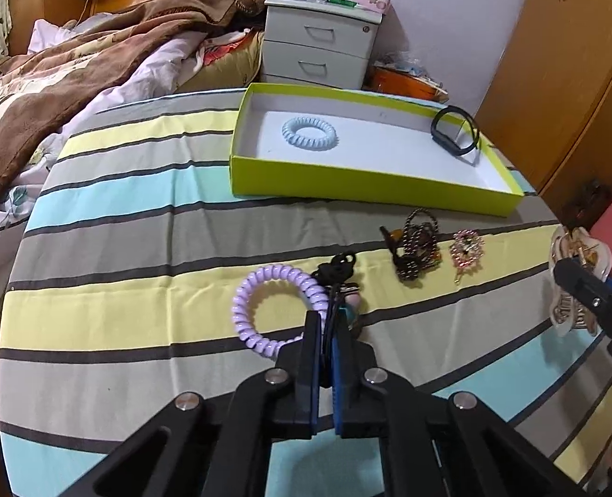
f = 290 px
Find the depth of the pink-gem clip at x=466, y=250. I need it in centimeters. No need to be exact. Use a full sentence.
=> Measured from the camera, the pink-gem clip at x=466, y=250 is 21 cm away.
Can you tell how far the grey nightstand at x=318, y=44 is from the camera, in centimeters? No need to be exact. Use a full sentence.
=> Measured from the camera, the grey nightstand at x=318, y=44 is 81 cm away.
From the camera, how far is the green tray at x=365, y=191, in centimeters? No need to be exact. Use a full sentence.
=> The depth of the green tray at x=365, y=191 is 22 cm.
does the spot at pixel x=240, y=321 exceed 10 cm in distance from the camera
=> Yes
